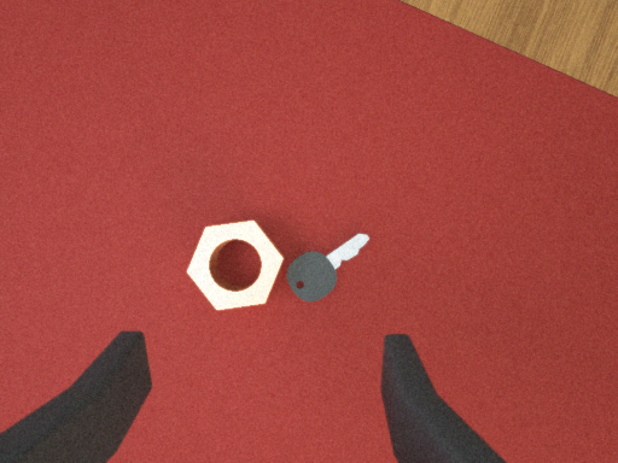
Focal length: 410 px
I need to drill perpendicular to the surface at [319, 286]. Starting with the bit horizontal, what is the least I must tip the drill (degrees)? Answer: ~90 deg
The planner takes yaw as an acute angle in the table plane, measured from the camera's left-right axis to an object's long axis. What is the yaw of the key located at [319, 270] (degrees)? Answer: ~35 deg
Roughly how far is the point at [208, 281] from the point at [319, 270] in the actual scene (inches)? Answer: ~2.2 inches
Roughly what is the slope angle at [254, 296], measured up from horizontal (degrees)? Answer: ~1 deg
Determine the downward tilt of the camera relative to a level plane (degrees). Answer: ~88 deg
